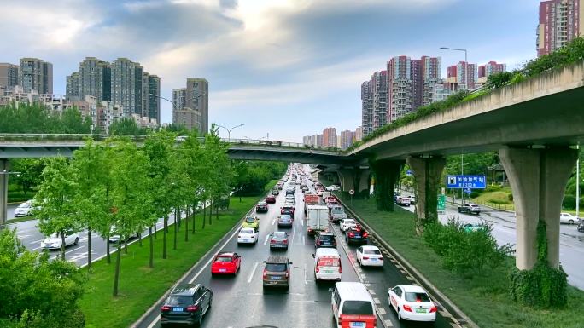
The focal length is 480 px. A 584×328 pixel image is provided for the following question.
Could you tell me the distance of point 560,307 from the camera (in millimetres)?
19312

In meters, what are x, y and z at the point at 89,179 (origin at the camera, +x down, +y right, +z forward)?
(0.82, -10.85, 25.59)

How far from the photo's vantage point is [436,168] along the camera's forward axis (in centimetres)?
4103

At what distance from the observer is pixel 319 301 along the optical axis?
20.9m

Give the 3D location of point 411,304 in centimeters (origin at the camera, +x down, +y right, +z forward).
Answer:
(518, 438, 1759)

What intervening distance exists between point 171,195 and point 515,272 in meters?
18.5

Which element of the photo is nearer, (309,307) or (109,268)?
(309,307)

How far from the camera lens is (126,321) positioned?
1689 centimetres

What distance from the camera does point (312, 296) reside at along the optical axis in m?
21.6

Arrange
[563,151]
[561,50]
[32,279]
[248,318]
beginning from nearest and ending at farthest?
[32,279] → [561,50] → [248,318] → [563,151]

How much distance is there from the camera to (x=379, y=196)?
59750 millimetres

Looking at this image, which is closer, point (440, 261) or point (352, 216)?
point (440, 261)

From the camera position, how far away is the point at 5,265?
10625mm

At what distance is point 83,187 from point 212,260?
9.13 metres

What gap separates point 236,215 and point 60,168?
1317 inches

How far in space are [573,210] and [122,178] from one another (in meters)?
70.3

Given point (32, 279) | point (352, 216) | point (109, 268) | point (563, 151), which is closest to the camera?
point (32, 279)

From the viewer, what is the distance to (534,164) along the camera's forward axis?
21734 millimetres

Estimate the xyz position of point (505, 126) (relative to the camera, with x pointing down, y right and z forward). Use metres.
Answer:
(-1.74, 9.90, 22.14)

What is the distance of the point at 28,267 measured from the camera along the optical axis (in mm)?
11367

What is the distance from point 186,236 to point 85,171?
1225 centimetres

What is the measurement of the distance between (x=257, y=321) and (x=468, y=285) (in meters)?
11.0
